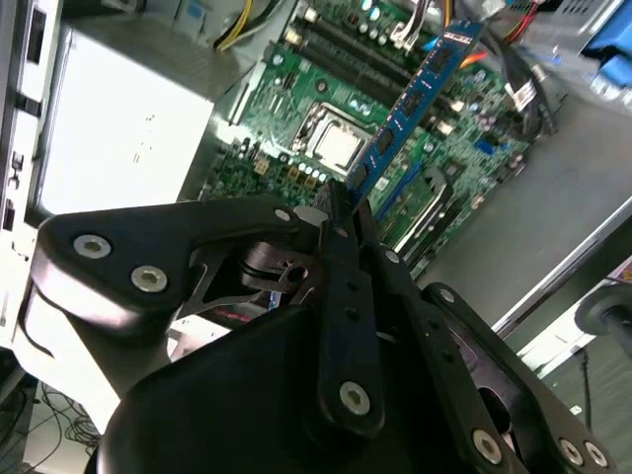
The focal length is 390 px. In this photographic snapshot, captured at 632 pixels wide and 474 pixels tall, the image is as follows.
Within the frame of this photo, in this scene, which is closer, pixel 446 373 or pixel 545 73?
pixel 446 373

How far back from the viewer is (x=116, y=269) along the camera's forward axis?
0.072 metres

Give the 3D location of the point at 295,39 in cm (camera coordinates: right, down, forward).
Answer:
(-1.5, -15.3, 30.6)

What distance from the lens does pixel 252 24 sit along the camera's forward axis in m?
0.308

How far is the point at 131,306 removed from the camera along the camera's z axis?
6.8 cm

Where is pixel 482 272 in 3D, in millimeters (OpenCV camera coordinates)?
(150, 34, 348)

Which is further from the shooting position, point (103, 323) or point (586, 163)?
point (586, 163)

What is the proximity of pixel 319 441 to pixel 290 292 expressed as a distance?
0.187 feet

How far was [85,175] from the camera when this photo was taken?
0.233 metres

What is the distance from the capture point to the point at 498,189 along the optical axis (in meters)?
0.378

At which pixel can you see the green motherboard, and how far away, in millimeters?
(297,110), 350 millimeters

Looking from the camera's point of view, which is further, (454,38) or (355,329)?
(454,38)

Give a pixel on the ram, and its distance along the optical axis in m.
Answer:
[410, 99], 0.152 m

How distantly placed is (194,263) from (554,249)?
0.280 meters

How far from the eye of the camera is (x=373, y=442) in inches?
2.66

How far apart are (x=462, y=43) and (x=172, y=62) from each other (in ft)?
0.550

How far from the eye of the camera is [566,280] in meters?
0.250

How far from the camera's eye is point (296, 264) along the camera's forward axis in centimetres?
11.9
